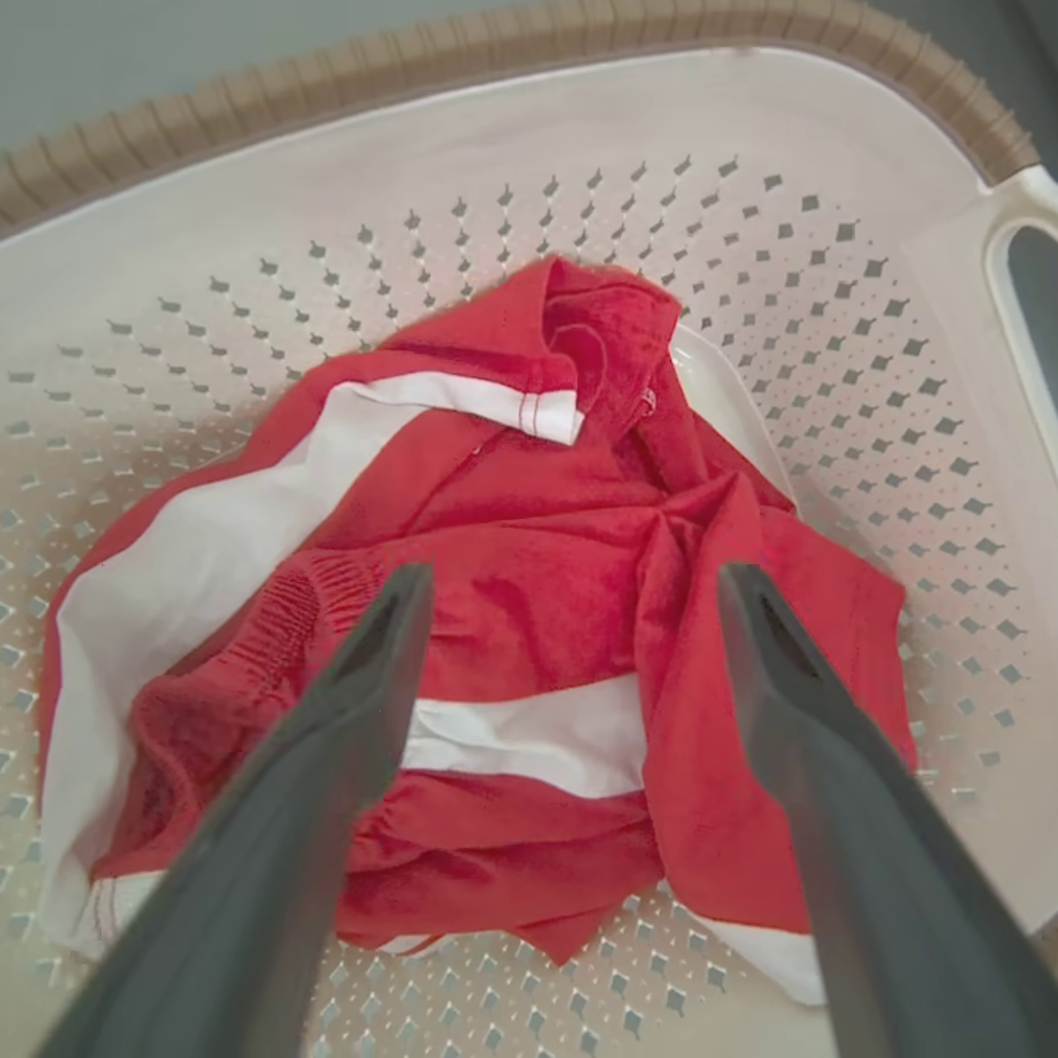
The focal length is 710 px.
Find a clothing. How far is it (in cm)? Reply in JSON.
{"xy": [490, 450], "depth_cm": 23.1}
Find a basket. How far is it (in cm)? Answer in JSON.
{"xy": [25, 347], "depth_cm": 17.8}
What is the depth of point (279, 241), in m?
0.192
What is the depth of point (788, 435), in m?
0.251
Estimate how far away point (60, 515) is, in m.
0.214
